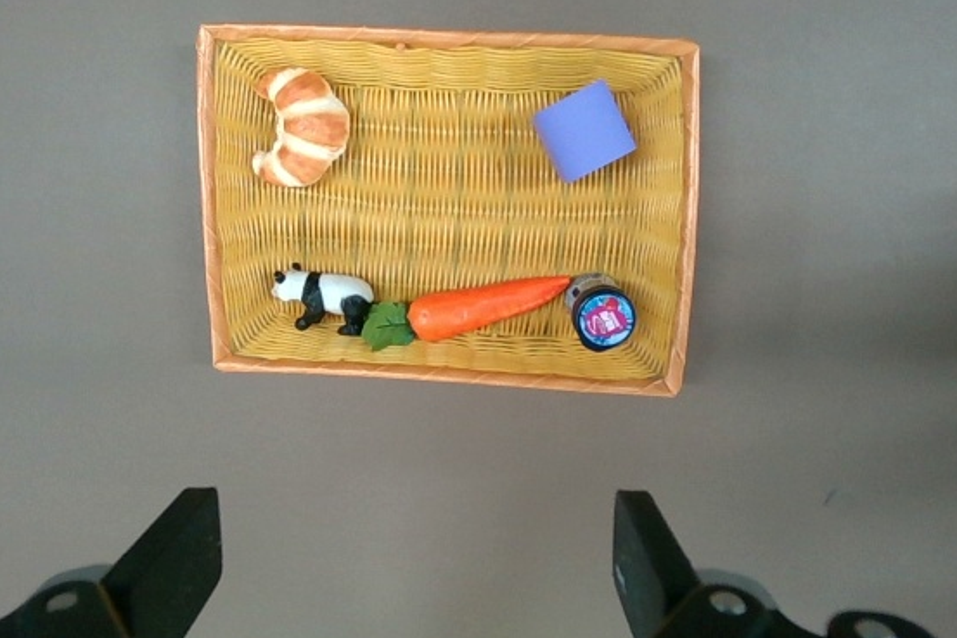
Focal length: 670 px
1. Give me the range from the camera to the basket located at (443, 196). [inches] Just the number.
23.4
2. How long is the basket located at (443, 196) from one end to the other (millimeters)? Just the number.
398
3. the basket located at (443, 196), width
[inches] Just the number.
11.0
